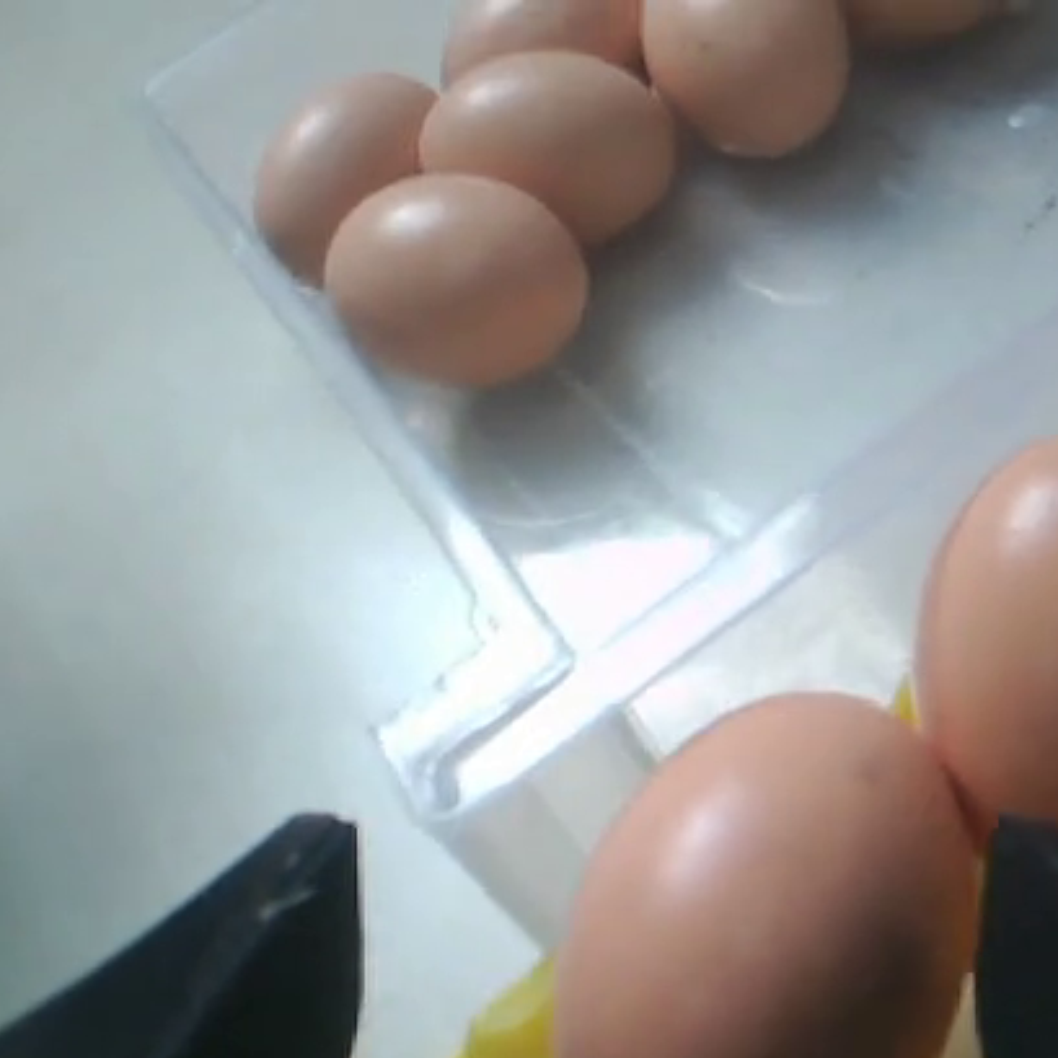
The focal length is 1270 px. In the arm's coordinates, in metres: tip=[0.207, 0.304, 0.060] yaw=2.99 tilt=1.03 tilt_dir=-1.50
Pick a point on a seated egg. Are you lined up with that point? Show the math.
Seated egg: pixel (754, 958)
Spot straight below the gripper: (685, 913)
Error right in the picture ≈ 0.007 m
Error up in the picture ≈ -0.005 m
Picture right, in the arm's axes = (cos(yaw), sin(yaw)) = (cos(2.99), sin(2.99)) = (-0.989, 0.151)
Picture up, in the arm's axes = (-sin(yaw), cos(yaw)) = (-0.151, -0.989)
Move = error right × picture right + error up × picture up = 0.007 × (-0.989, 0.151) + (-0.005) × (-0.151, -0.989) = (-0.006, 0.006) m
Target = tip + move = (0.207, 0.304) + (-0.006, 0.006) = (0.201, 0.310) m
Distance to move = √((-0.006)² + 0.006²) = 0.008 m
Lined up (within 0.02 m)? 0.008 < 0.02, so yes
